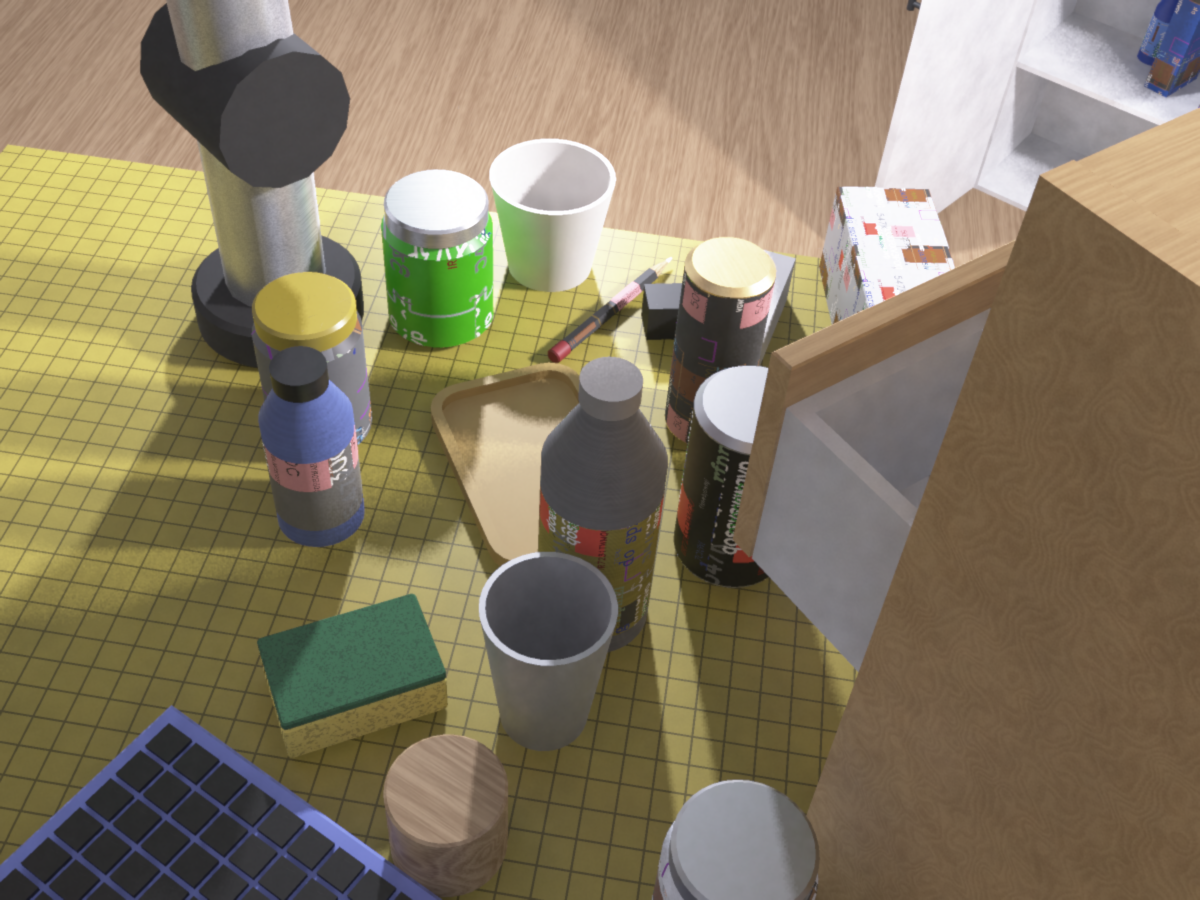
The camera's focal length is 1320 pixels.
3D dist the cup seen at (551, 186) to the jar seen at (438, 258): 15.2 cm
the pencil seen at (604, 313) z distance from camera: 90.5 cm
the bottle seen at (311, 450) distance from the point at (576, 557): 16.3 cm
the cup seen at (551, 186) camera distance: 94.3 cm
